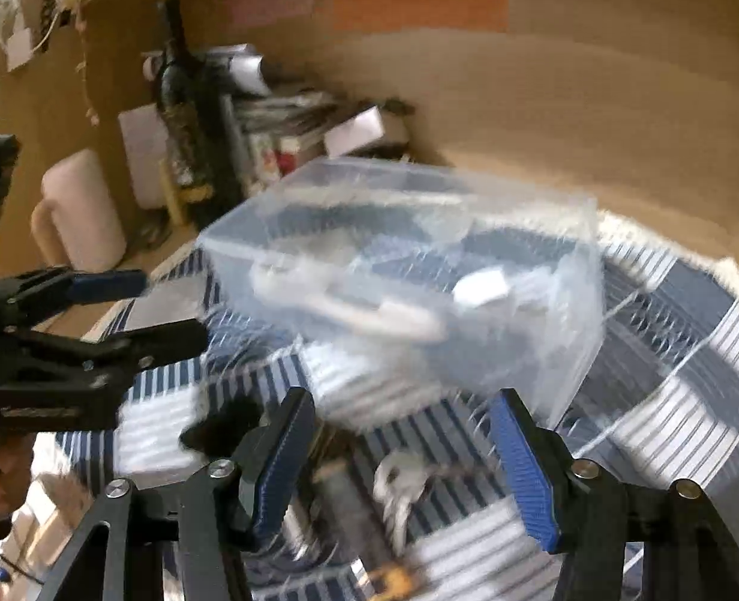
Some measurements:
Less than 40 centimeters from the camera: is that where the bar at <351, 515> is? Yep
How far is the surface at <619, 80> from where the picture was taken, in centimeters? It's about 25.4 centimeters away.
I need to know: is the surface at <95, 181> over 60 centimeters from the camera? Nope
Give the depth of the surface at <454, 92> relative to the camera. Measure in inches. 14.0 inches.
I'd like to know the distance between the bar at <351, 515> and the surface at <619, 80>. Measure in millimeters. The distance is about 423 millimeters.
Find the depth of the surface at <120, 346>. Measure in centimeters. The surface at <120, 346> sits about 12.7 centimeters away.
